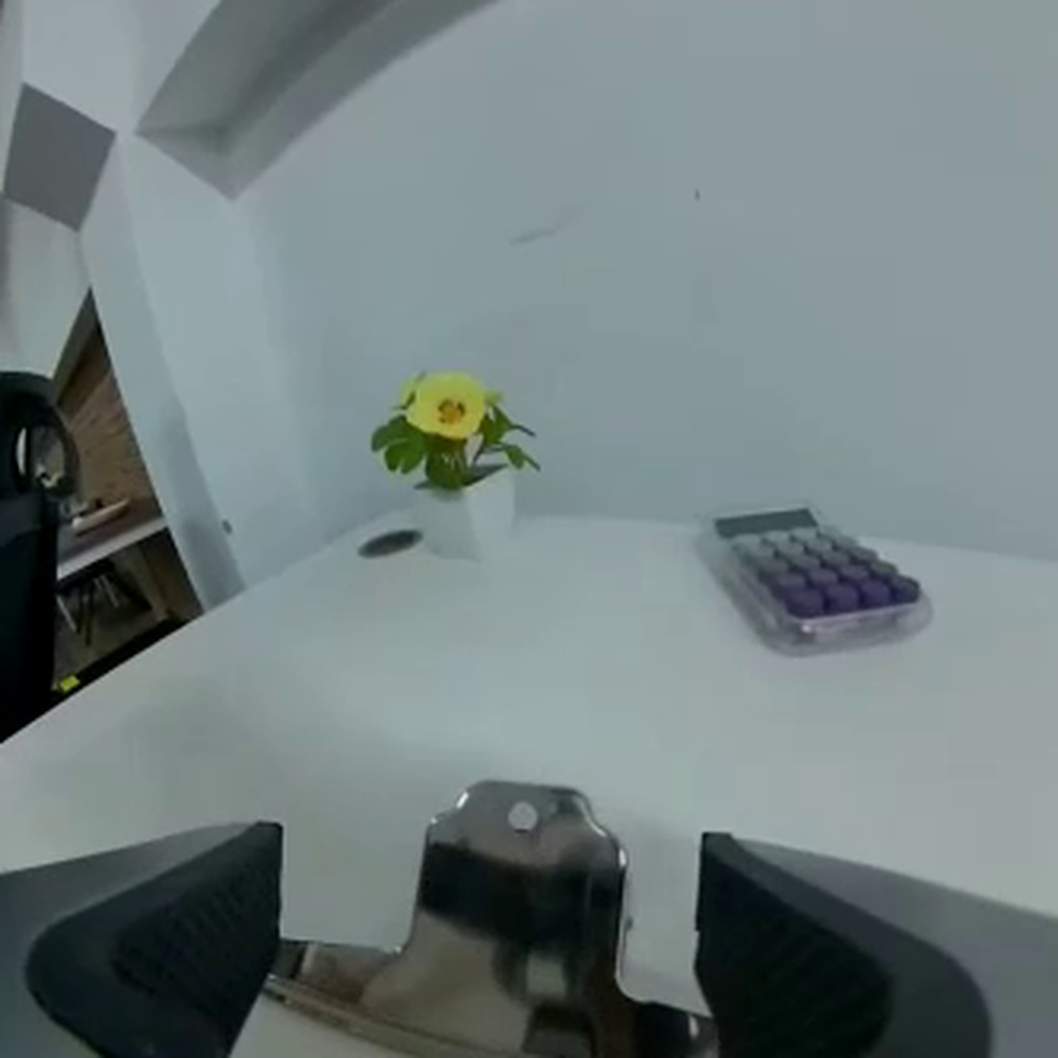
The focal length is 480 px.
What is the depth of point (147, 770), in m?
0.23
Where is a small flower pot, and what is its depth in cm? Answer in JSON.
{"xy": [471, 522], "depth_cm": 39.1}
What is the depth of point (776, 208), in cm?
30.5
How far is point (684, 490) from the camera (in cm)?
48.9
